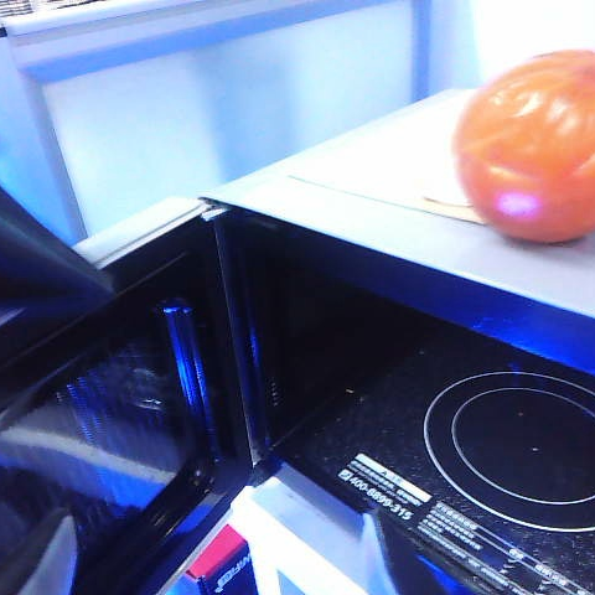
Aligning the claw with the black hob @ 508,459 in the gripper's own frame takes 18.0 cm to the right and 24.1 cm down.
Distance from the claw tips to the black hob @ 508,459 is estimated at 38.3 cm.
